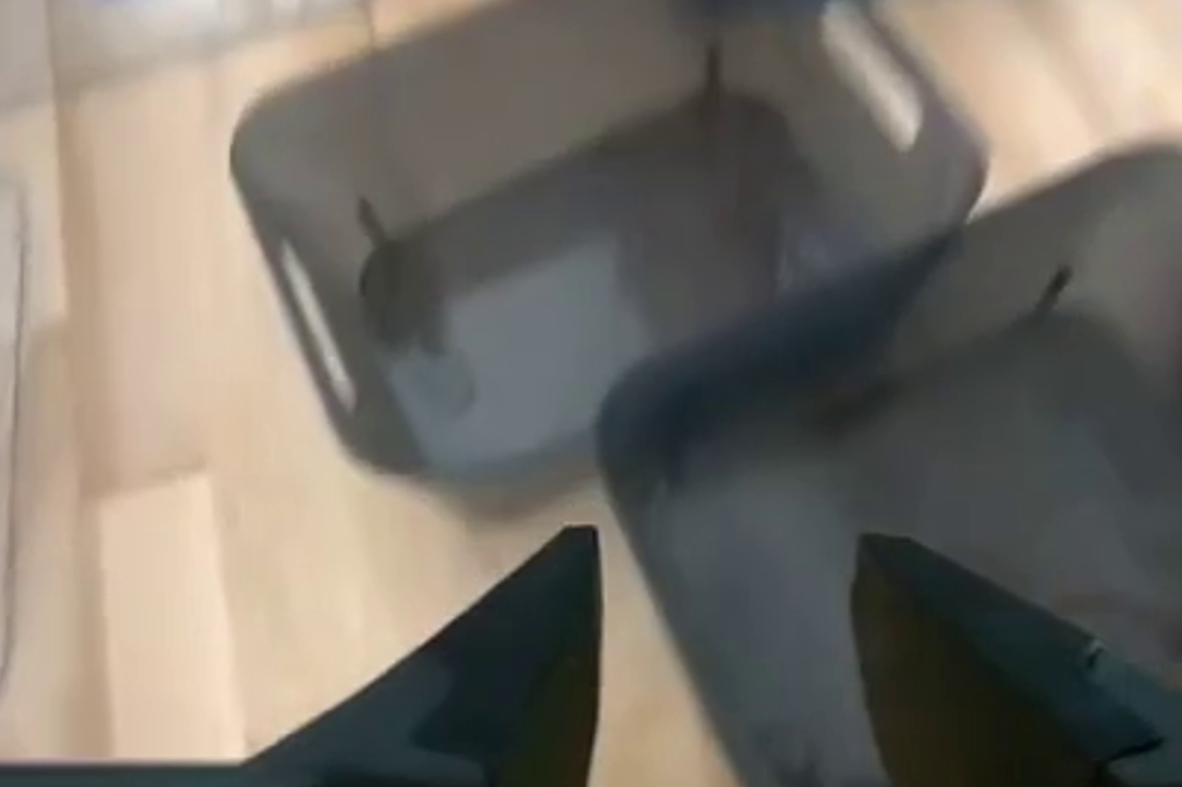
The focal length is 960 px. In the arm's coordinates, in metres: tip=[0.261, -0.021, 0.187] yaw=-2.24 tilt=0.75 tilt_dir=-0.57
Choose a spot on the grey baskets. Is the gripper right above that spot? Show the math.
Grey baskets: at (599, 249)
Going straight down, the gripper lands at: (741, 706)
Gap right in the image: about -0.047 m
Gap up in the image: about 0.163 m
Image right, in the arm's axes = (cos(yaw), sin(yaw)) = (cos(-2.24), sin(-2.24)) = (-0.620, -0.784)
Image up, in the arm's axes = (-sin(yaw), cos(yaw)) = (0.784, -0.620)
Move = gap right * image right + gap up * image up = -0.047 * (-0.620, -0.784) + 0.163 * (0.784, -0.620) = (0.157, -0.064) m
New position = tip + move = (0.261, -0.021) + (0.157, -0.064) = (0.418, -0.085) m
Distance to move = sqrt(0.157^2 + (-0.064)^2) = 0.170 m
Lined up (within 0.02 m)? 0.170 >= 0.02, so no
